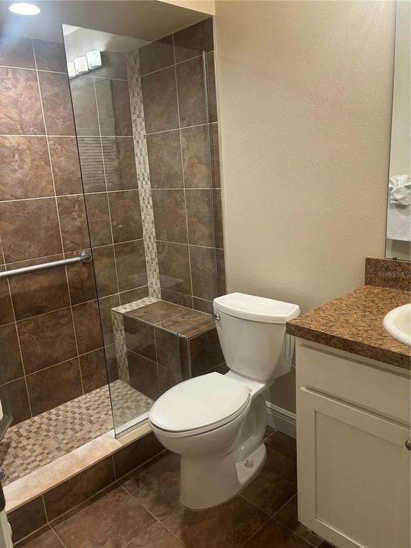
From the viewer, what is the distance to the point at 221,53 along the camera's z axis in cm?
199

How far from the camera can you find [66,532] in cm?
168

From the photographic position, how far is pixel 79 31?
1740mm

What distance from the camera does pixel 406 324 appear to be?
1.31m

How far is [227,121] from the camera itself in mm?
2066

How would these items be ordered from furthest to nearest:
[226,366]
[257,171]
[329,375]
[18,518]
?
[226,366] > [257,171] > [18,518] > [329,375]

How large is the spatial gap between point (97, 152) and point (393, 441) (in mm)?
1641

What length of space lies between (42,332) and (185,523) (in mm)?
1297

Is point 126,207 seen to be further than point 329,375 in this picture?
Yes

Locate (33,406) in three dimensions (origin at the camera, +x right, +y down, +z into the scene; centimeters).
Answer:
(-101, 77, 238)

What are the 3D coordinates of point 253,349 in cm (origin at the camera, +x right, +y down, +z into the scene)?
(22, 34, 184)

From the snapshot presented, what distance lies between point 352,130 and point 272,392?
1.37 metres

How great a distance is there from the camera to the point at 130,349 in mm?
2164

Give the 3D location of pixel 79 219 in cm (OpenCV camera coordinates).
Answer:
(-75, -32, 243)

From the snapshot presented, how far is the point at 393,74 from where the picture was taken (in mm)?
1439

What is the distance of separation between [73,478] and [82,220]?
139 cm

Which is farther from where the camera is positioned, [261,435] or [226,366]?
[226,366]

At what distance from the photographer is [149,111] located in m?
2.15

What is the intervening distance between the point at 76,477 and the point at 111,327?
68 centimetres

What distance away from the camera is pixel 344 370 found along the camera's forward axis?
1.22 metres

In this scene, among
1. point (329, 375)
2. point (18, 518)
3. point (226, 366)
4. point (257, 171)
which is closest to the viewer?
point (329, 375)

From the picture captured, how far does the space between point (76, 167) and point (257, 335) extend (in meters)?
1.44

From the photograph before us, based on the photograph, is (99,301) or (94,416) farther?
(94,416)
